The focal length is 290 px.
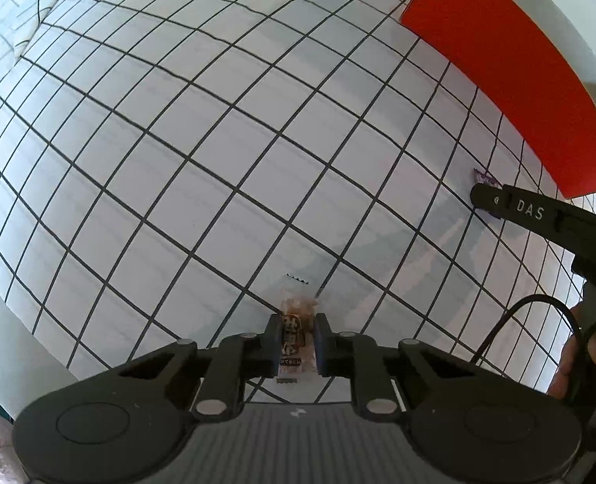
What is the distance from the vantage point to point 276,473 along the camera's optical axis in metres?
0.04

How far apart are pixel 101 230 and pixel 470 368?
0.654 feet

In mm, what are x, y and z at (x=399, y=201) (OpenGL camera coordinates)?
(70, 28, -190)

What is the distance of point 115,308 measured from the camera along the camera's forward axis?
151 mm

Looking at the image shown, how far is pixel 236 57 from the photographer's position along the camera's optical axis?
18.1 cm

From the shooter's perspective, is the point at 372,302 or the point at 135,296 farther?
the point at 372,302

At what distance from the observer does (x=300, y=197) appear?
178 millimetres

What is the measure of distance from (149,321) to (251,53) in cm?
19.9

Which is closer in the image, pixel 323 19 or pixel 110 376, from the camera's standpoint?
pixel 110 376

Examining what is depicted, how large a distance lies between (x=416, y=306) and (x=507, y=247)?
11.2cm

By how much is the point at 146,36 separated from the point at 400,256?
10.43 inches

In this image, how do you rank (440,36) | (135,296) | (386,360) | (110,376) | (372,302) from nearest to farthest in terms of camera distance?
(110,376), (386,360), (135,296), (372,302), (440,36)

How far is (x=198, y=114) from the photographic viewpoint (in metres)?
0.17

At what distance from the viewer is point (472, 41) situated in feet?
0.59

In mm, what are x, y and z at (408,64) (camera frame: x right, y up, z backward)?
(97, 157, -208)

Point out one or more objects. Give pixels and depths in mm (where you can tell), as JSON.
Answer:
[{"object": "checked cloth", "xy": [222, 148], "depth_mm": 173}, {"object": "black cable", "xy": [535, 298]}, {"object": "purple packet", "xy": [486, 177], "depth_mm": 206}, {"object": "brown snack", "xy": [295, 335], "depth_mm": 138}]

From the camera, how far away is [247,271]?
6.62 inches

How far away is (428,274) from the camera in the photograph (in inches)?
7.44
